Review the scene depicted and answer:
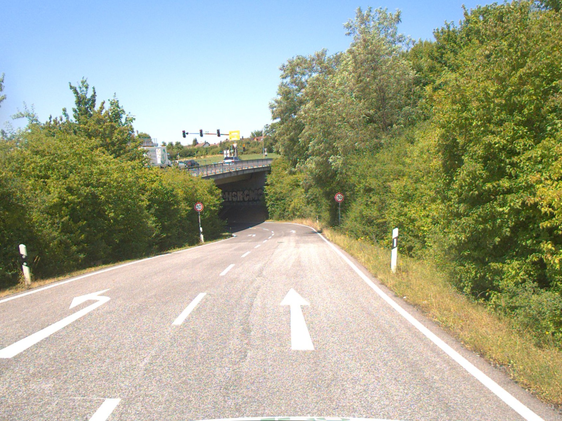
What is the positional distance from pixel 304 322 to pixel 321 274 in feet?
18.4

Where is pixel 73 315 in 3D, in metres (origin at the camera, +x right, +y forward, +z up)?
(-3.06, 8.33, -1.48)

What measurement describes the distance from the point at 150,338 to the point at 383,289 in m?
5.49

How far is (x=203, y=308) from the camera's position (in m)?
9.04

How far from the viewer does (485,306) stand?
8933 mm

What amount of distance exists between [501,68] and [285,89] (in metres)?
29.0

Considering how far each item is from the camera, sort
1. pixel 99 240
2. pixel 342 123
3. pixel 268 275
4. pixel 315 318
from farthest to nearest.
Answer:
pixel 342 123 > pixel 99 240 > pixel 268 275 > pixel 315 318

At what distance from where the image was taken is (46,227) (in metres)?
16.0

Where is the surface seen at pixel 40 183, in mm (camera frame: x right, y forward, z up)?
(-7136, 16740, 762)

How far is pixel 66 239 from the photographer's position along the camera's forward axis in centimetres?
1645

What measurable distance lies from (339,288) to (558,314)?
176 inches

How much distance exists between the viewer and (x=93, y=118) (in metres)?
32.5

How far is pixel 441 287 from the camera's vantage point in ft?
33.8

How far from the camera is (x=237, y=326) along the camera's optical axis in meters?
7.71

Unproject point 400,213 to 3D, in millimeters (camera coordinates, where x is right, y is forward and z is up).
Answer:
(3821, 18100, -78)

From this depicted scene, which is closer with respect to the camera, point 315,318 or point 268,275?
point 315,318

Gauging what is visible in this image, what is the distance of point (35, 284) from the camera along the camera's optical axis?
1263 centimetres

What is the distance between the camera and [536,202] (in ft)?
22.6

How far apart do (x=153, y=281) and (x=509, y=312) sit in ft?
24.6

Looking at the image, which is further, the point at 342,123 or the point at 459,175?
the point at 342,123

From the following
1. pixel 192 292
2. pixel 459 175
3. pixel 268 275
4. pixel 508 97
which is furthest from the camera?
pixel 268 275

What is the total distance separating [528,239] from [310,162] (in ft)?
89.2

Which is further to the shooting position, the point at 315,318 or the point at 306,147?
the point at 306,147
